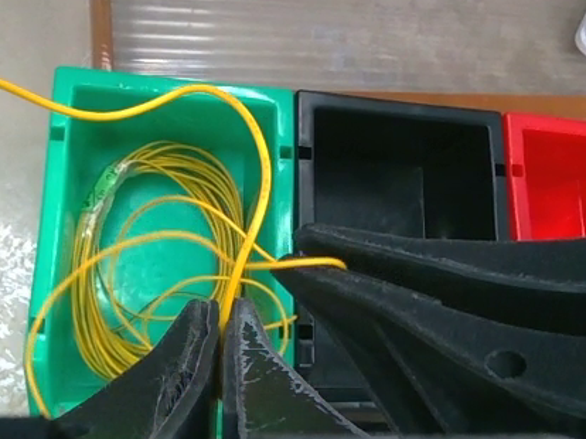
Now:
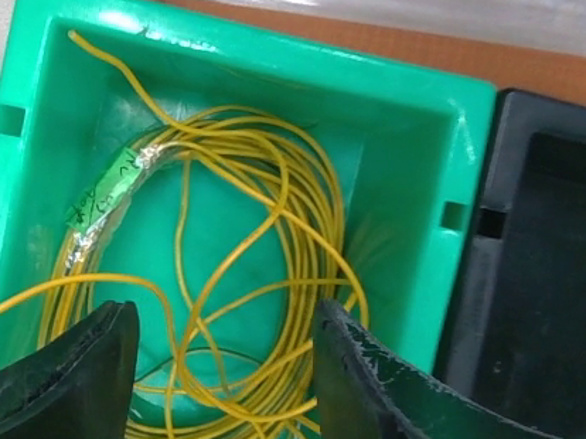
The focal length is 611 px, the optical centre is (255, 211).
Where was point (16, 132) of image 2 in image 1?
[62, 140]
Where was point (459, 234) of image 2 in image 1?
[291, 161]
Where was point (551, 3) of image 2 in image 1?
[335, 70]
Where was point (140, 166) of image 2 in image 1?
[118, 173]
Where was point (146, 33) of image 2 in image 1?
[122, 87]
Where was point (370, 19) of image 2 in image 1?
hidden
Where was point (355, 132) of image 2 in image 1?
[237, 147]
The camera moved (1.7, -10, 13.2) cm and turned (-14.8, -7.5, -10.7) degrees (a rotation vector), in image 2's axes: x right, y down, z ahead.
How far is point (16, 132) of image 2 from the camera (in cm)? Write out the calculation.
Same point in image 1: (62, 140)
Lens distortion: small
With the camera's turn undone = (62, 140) rotated by (14.8, 7.5, 10.7) degrees = (168, -53)
Disparity in y = -53 − 132 = -185 px
Pixels from centre = -53 − 211 = -264 px
Depth = (focal length × move down − pixels from centre × move ahead) / disparity = (611 × (-10) − (-264) × 13.2) / (-185) = (-6110 − (-3484.8)) / (-185) = -2625.2 / (-185) = 14.2 cm
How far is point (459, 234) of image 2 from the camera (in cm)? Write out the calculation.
Same point in image 1: (291, 161)
Lens distortion: small
With the camera's turn undone = (291, 161) rotated by (14.8, 7.5, 10.7) degrees = (402, 9)
Disparity in y = 9 − 234 = -225 px
Pixels from centre = 9 − 211 = -202 px
Depth = (focal length × move down − pixels from centre × move ahead) / disparity = (611 × (-10) − (-202) × 13.2) / (-225) = (-6110 − (-2666.4)) / (-225) = -3443.6 / (-225) = 15.3 cm
